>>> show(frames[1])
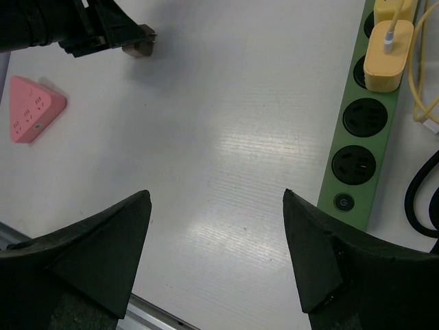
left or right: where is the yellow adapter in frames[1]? Right
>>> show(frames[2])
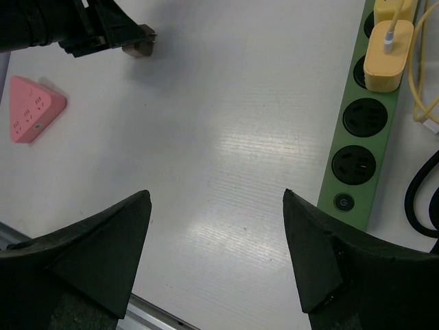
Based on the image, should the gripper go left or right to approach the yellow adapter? Right
